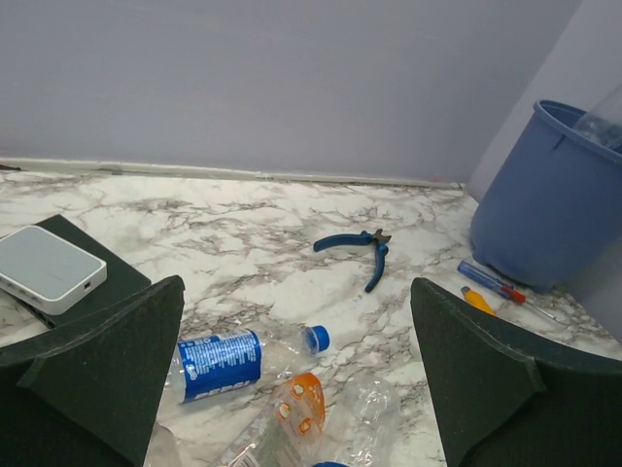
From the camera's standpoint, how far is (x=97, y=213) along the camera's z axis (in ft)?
1.729

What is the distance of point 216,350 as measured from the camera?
358mm

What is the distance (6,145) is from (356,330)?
22.84 inches

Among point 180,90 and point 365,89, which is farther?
point 365,89

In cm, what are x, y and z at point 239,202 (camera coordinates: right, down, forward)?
(-12.6, -6.0, 64.2)

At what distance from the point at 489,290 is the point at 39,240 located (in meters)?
0.658

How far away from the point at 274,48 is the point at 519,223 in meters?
0.490

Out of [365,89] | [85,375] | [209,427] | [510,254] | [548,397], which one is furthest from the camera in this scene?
[365,89]

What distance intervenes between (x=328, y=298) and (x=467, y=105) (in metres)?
0.559

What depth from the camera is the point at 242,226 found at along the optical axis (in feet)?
1.960

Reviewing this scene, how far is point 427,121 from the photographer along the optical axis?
807 millimetres

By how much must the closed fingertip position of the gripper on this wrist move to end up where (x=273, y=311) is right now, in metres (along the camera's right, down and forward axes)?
(-0.045, 0.075, 0.340)

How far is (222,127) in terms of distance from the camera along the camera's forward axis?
66.1 cm

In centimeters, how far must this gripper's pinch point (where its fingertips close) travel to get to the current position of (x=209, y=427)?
28.3

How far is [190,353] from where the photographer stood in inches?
13.69

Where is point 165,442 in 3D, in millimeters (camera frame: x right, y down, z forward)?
(-134, 183, 339)

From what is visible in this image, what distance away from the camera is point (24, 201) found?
50.5cm

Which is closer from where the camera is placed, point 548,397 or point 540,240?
point 548,397

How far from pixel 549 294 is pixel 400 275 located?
317 mm

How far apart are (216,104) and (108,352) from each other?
602mm

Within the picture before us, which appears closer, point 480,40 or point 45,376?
point 45,376

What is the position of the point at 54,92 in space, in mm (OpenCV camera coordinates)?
(-370, -207, 538)

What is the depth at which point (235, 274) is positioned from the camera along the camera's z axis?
51.7 cm

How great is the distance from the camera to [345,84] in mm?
684

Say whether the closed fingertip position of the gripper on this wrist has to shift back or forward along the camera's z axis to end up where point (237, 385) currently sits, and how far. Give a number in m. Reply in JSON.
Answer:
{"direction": "forward", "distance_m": 0.226}

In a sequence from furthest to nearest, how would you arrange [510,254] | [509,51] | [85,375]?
[509,51] > [510,254] > [85,375]

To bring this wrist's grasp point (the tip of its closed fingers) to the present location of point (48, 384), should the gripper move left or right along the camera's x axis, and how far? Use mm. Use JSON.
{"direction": "left", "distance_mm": 45}
